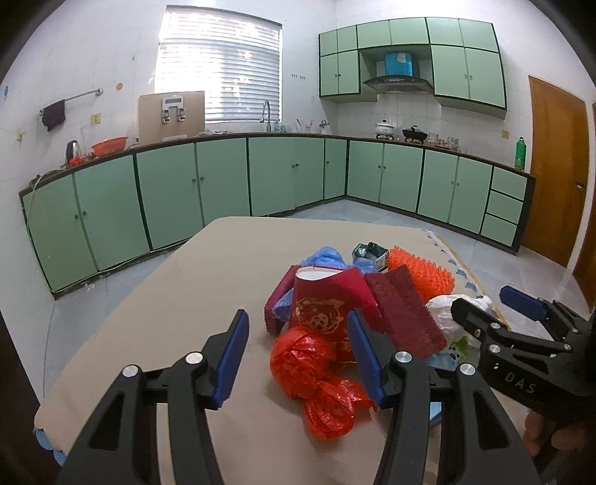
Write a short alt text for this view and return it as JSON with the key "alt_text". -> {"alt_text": "A robot gripper with blue fingertips in front of a table holding a pile of mostly red items, in a kitchen with green cabinets."}
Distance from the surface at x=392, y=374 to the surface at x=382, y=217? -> Close to 88.9 in.
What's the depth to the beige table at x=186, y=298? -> It's 10.7 in away.
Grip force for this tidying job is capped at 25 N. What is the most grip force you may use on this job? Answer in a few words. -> 25 N at most
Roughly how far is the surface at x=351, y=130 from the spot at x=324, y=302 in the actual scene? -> I'd say 127.4 in.
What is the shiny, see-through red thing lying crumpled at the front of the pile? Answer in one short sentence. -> It is a crumpled red plastic bag.
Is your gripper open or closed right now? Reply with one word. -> Open
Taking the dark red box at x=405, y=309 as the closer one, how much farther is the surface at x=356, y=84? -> About 75.3 in further away.
